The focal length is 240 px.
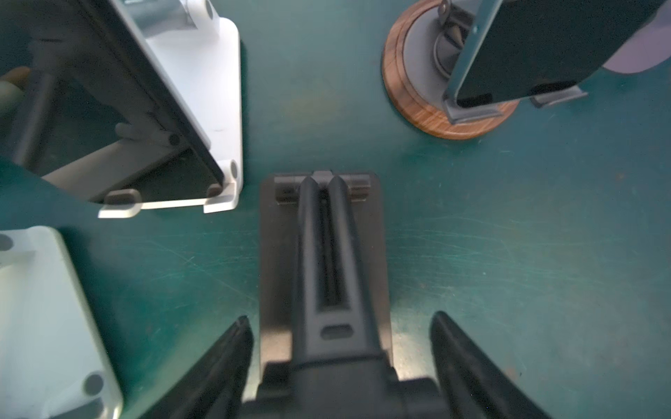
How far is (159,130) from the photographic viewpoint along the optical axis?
87 millimetres

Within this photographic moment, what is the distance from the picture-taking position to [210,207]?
12.2 cm

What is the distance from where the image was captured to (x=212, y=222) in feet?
0.47

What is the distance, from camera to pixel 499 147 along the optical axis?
15.2cm

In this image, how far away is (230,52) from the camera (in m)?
0.15

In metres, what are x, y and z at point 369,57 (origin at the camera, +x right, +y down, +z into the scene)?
(0.022, -0.085, 0.158)

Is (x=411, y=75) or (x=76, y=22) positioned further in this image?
(x=411, y=75)

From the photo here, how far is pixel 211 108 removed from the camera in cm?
13.9

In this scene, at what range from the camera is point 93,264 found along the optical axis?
0.14 m

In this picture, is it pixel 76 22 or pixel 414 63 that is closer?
pixel 76 22

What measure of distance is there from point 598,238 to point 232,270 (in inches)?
8.88

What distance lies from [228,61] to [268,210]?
0.09 m

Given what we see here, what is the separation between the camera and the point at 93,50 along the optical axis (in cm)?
6.3

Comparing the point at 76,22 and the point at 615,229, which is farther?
the point at 615,229

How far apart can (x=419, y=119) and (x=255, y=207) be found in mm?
113

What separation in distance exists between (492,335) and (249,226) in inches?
6.16

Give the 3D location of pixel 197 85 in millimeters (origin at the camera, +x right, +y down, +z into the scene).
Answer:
(-83, -61, 141)
